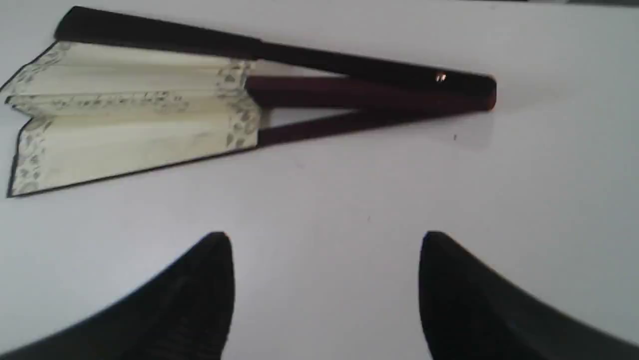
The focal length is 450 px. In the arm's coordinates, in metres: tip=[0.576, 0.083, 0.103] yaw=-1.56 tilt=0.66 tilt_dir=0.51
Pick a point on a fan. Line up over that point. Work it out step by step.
Fan: pixel (150, 125)
Where the gripper would land: (400, 264)
Offset right in the image: about -0.166 m
Offset up in the image: about 0.087 m
Image right, in the arm's axes = (cos(yaw), sin(yaw)) = (cos(-1.56), sin(-1.56)) = (0.011, -1.000)
Image up, in the arm's axes = (-sin(yaw), cos(yaw)) = (1.000, 0.011)
Move = offset right * image right + offset up * image up = -0.166 * (0.011, -1.000) + 0.087 * (1.000, 0.011) = (0.085, 0.167) m
New position = tip + move = (0.576, 0.083) + (0.085, 0.167) = (0.661, 0.250) m
Distance to move = sqrt(0.085^2 + 0.167^2) = 0.187 m
Already lined up (within 0.02 m)? 0.187 >= 0.02, so no
